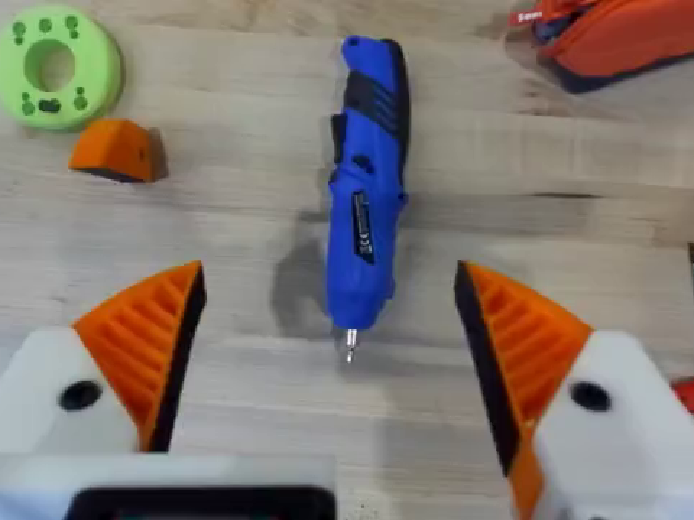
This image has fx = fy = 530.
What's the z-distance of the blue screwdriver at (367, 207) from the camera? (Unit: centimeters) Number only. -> 35.5
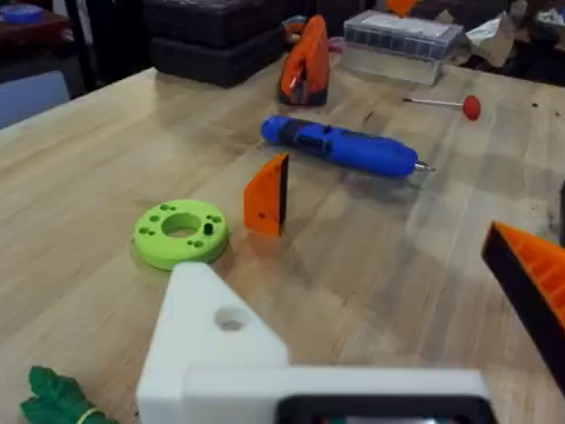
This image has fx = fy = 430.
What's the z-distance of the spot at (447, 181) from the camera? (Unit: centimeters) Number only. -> 53.4
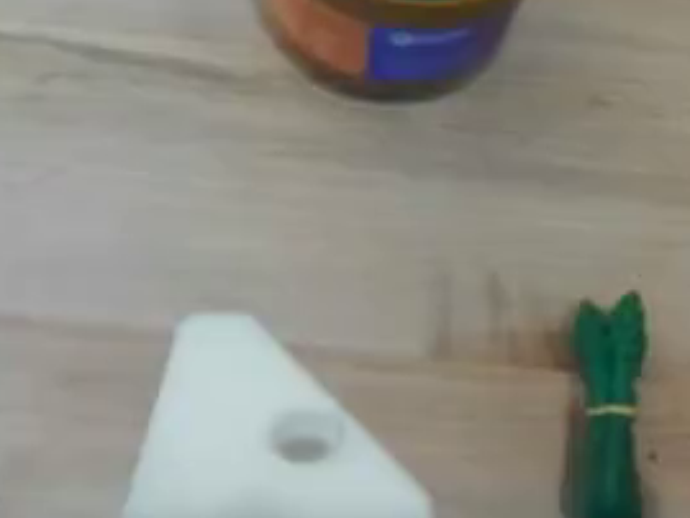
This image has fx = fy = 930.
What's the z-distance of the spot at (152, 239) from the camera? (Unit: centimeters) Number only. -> 43.4
